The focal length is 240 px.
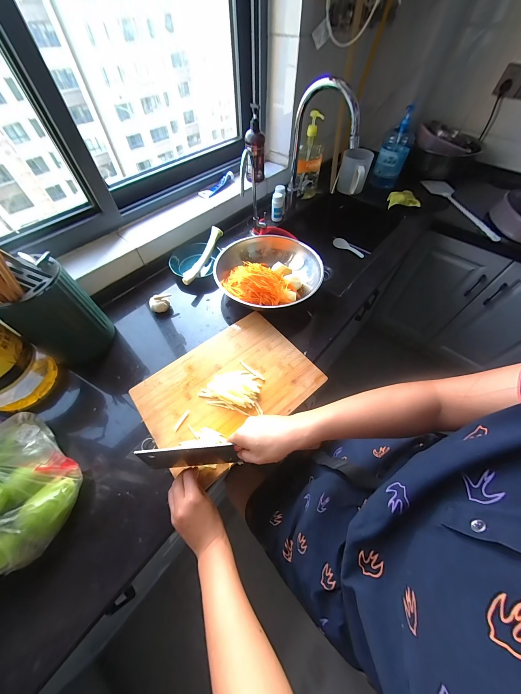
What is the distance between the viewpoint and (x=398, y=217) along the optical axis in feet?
3.270

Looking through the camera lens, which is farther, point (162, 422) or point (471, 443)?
point (162, 422)

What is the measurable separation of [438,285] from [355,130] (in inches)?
29.45

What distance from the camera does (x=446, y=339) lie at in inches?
47.90

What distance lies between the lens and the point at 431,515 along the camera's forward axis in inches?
8.92

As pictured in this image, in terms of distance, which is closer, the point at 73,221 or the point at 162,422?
the point at 162,422

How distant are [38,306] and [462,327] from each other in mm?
1568

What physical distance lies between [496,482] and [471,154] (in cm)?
159.6

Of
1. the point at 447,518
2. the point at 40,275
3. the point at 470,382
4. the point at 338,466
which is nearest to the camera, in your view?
the point at 447,518

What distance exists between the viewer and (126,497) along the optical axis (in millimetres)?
441

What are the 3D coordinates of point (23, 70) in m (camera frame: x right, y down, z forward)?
(-0.455, -0.531, 0.457)

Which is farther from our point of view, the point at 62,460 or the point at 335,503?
the point at 62,460

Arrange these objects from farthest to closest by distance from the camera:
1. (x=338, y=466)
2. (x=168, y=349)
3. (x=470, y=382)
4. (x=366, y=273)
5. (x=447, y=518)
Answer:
(x=366, y=273) → (x=168, y=349) → (x=338, y=466) → (x=470, y=382) → (x=447, y=518)

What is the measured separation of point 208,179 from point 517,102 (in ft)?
4.765

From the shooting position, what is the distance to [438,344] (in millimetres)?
1261

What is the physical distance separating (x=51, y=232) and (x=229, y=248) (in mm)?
481

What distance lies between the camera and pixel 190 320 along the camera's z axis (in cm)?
66.9

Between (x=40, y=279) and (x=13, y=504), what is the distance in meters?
0.388

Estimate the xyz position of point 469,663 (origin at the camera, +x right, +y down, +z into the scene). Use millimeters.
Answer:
(132, 200, 151)

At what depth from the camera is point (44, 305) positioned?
478 mm

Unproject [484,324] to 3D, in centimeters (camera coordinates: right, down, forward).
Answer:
(103.2, -10.4, 110.0)

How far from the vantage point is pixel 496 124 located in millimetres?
1114

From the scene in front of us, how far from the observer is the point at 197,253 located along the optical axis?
2.729ft
